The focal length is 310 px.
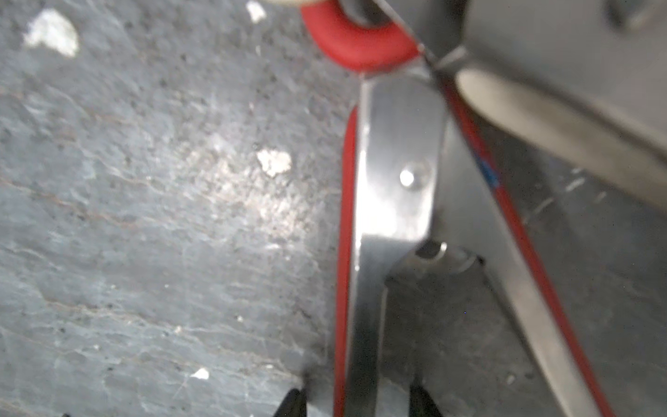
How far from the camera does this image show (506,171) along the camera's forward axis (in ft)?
0.207

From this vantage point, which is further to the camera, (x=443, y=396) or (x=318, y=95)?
(x=443, y=396)

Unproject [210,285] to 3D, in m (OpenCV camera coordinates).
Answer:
(-0.033, 0.020, 0.088)

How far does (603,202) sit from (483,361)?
0.156ft

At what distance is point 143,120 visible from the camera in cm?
7.5

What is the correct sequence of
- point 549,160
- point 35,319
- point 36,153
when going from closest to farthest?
point 549,160 < point 36,153 < point 35,319

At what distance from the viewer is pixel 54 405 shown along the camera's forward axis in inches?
4.76

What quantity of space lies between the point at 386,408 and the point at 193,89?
9.6 cm

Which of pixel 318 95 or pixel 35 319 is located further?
pixel 35 319

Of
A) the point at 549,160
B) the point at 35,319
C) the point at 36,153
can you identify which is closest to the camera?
the point at 549,160

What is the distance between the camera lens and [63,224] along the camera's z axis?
0.296 ft

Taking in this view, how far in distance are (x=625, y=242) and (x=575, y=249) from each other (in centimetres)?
1.0

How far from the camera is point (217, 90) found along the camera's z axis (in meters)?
0.070

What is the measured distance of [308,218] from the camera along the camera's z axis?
7.6cm

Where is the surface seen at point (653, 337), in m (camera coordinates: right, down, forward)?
(0.079, 0.030, 0.069)

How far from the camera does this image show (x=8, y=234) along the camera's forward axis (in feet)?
0.311

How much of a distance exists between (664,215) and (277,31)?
87mm

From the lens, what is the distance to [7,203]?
0.298ft

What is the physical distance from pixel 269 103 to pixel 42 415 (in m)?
0.146

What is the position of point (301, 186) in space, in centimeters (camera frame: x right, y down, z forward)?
(-0.7, -0.5, 7.4)

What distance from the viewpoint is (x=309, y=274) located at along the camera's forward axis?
81 millimetres

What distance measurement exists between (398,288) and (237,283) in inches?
1.69

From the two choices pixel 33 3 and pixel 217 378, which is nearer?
pixel 33 3
